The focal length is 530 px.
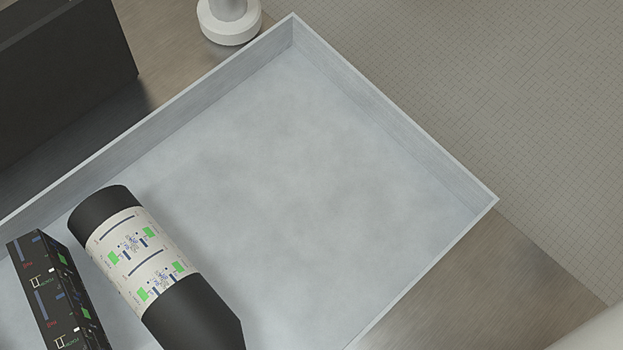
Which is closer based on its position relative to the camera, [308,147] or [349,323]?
[349,323]

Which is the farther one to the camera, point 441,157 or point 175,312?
point 441,157

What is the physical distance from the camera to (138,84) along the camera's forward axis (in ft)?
2.675

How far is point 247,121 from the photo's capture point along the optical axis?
2.608 feet

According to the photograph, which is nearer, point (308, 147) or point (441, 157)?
point (441, 157)

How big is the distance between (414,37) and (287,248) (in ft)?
3.624

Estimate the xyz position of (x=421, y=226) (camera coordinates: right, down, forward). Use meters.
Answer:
(0.154, 0.073, 0.742)

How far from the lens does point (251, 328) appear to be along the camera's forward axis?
0.681 meters

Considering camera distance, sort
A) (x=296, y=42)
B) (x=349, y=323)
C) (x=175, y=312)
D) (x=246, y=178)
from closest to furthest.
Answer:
(x=175, y=312), (x=349, y=323), (x=246, y=178), (x=296, y=42)

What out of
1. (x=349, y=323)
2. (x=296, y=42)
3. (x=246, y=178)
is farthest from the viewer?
(x=296, y=42)

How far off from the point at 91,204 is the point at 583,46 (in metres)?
1.557

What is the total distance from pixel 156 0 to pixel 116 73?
184 millimetres

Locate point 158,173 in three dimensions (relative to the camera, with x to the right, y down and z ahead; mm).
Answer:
(-219, -2, 757)

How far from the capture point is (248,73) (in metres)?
0.815

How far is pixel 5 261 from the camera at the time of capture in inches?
27.62

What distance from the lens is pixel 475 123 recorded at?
1524 mm

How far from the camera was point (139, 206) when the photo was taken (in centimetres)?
67.3

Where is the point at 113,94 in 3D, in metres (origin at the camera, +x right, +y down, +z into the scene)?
(-0.301, -0.123, 0.803)

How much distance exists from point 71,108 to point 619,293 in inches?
52.67

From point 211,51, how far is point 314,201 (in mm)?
301

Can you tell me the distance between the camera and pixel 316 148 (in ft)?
2.566

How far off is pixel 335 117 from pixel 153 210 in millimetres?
299

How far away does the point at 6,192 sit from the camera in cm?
74.1
